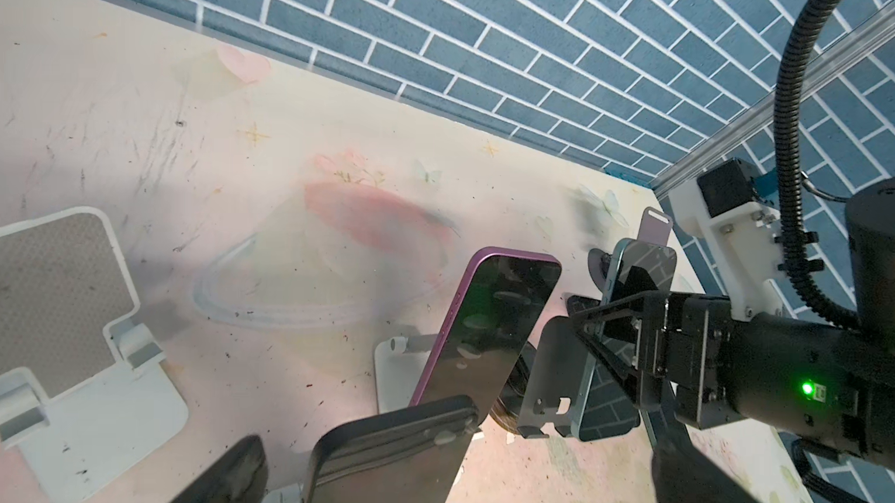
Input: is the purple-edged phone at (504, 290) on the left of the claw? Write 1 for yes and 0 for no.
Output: 0
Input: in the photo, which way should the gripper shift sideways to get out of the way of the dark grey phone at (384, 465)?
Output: right
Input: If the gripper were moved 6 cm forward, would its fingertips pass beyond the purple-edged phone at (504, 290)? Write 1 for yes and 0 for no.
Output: 0
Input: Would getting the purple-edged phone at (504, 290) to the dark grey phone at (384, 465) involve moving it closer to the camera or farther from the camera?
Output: closer
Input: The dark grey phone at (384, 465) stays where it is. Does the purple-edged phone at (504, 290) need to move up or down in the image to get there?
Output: down
